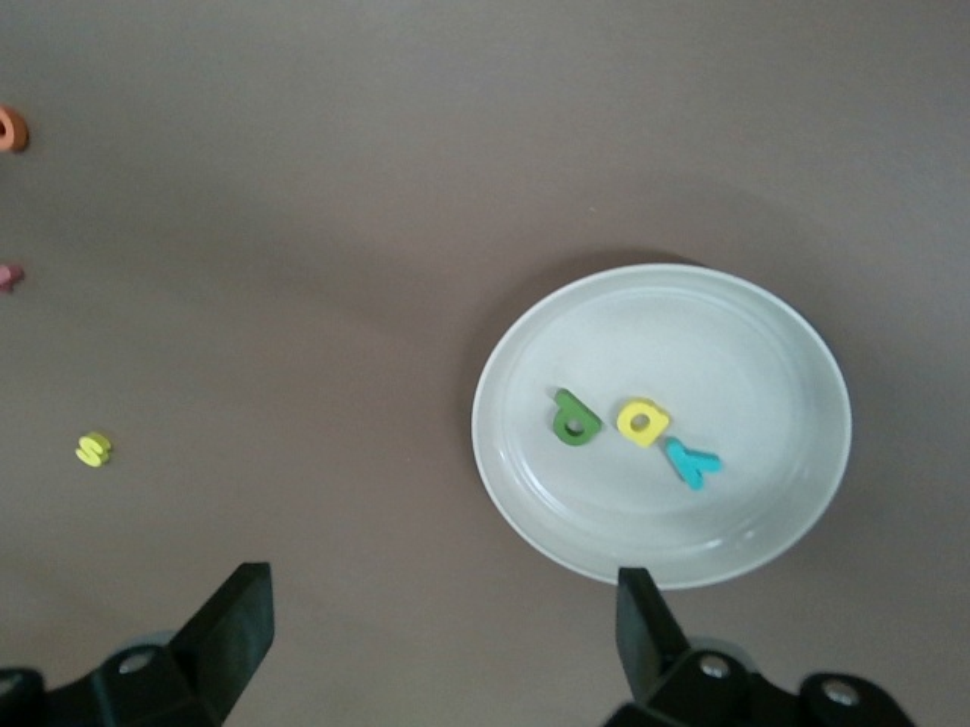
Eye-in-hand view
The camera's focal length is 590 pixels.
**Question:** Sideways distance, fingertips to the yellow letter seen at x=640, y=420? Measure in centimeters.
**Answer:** 9.9 centimeters to the right.

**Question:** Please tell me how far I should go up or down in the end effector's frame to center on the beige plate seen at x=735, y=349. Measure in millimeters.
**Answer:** 51 millimeters up.

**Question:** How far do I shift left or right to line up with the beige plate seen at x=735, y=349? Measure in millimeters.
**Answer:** 143 millimeters to the right.

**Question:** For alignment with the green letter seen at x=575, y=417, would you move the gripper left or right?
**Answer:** Right.

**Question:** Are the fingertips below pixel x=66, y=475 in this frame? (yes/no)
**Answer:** Yes.

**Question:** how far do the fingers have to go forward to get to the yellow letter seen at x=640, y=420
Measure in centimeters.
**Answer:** 17.2 centimeters.

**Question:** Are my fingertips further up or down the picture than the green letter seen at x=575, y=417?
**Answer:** Down.

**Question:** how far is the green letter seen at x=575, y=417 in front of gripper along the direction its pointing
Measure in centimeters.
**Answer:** 17.5 centimeters.

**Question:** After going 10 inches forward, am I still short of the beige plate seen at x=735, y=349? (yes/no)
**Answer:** No.

